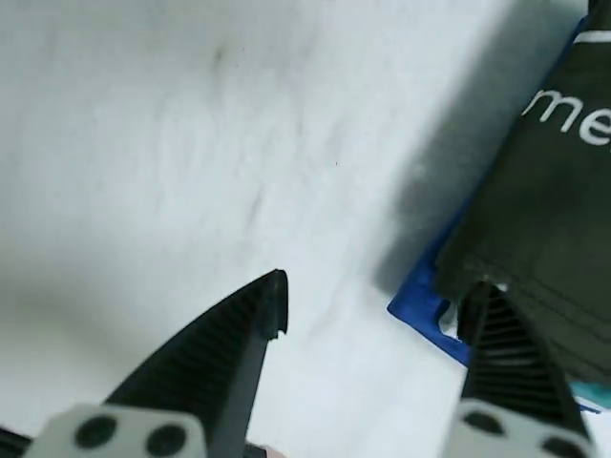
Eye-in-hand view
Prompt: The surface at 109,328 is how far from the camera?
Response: 9.1 inches

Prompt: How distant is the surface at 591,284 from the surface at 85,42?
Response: 9.3 inches

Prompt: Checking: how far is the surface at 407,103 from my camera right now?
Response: 8.2 inches

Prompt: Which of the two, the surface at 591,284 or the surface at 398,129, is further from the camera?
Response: the surface at 398,129

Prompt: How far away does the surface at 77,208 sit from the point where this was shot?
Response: 8.4 inches

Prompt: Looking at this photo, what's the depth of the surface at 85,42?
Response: 7.6 inches

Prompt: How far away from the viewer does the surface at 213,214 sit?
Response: 8.6 inches

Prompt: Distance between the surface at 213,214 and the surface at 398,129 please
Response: 4.0 inches

